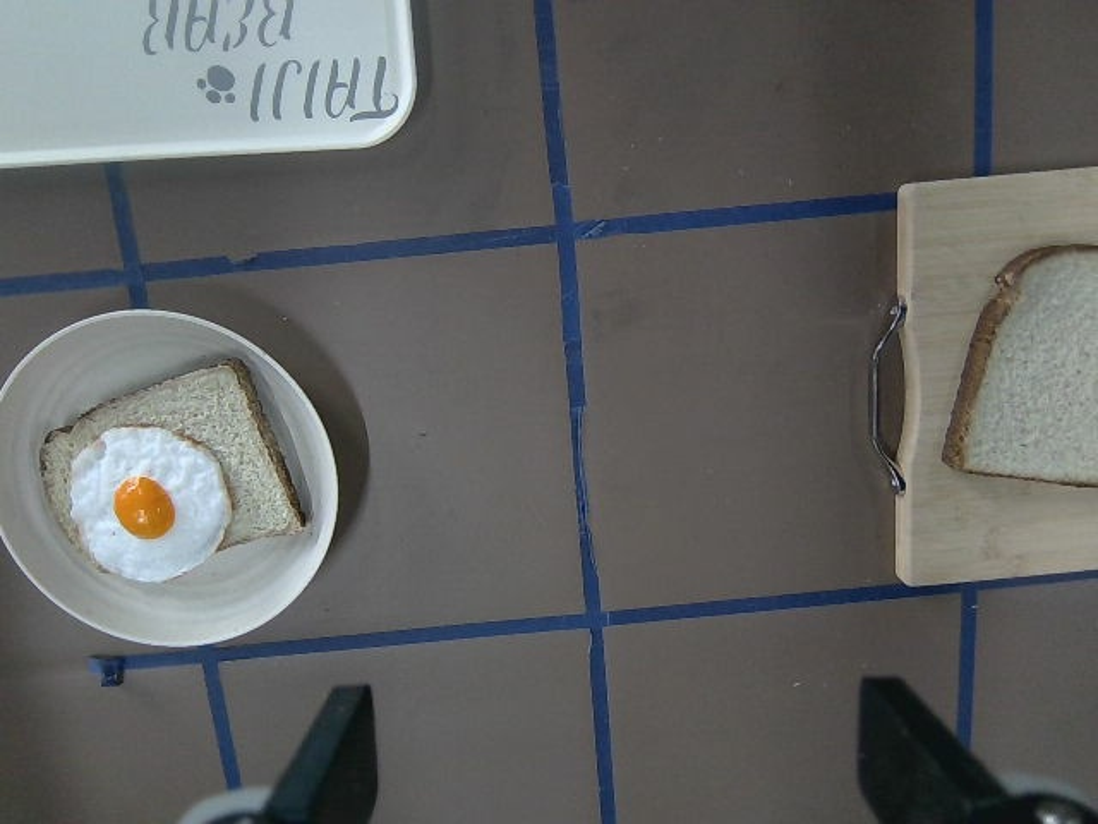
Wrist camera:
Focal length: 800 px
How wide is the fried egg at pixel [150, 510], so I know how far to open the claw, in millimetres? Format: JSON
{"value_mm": 91}
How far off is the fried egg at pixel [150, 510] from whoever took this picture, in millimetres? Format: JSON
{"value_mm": 448}
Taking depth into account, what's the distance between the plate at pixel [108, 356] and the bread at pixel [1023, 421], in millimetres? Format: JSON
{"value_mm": 516}
